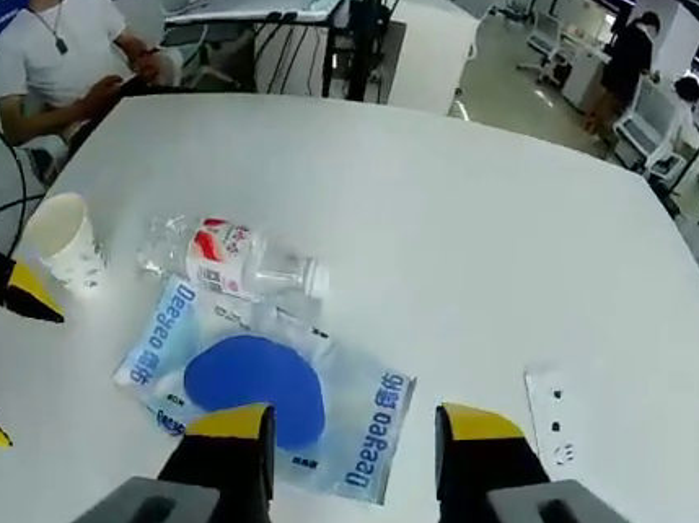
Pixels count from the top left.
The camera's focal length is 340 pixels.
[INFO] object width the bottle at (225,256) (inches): 2.2
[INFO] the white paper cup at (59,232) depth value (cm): 22.6
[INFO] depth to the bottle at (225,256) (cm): 25.0
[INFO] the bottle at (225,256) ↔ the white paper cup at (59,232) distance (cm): 16.7
